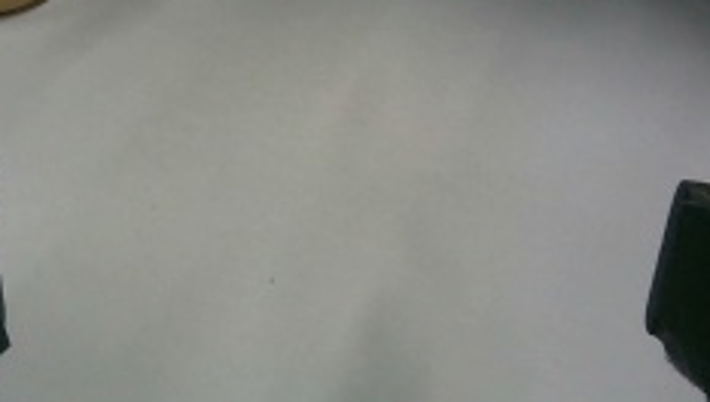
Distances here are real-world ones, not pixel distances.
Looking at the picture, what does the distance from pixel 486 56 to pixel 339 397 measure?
0.545ft

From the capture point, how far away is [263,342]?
6.96 inches

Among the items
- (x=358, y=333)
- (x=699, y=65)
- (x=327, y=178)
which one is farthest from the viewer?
(x=699, y=65)

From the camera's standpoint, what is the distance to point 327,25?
273mm

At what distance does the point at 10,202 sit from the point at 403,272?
0.119 meters

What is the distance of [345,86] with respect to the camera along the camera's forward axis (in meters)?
0.251

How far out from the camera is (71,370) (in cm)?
15.9

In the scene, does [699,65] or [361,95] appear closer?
[361,95]

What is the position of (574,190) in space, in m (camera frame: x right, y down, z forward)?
(0.075, -0.004, 0.242)

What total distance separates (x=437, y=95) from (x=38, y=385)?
17.3cm

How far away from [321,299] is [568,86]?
0.496 feet

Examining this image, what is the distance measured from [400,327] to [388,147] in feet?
0.232

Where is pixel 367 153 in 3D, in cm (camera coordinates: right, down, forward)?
(0.3, -1.6, 23.1)

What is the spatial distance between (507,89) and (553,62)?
0.033m

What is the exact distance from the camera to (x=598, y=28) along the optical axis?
31.4 centimetres

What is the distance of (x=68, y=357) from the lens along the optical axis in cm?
16.1

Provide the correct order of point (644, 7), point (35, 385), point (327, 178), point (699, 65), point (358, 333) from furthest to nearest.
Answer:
1. point (644, 7)
2. point (699, 65)
3. point (327, 178)
4. point (358, 333)
5. point (35, 385)

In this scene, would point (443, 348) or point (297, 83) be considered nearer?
point (443, 348)

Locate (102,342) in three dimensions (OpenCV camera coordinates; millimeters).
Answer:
(-65, 37, 165)

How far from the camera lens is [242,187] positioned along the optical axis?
208mm

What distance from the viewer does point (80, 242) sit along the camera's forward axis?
18.2 centimetres

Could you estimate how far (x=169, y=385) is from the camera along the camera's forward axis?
16.3 centimetres

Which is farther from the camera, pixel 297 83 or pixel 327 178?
pixel 297 83
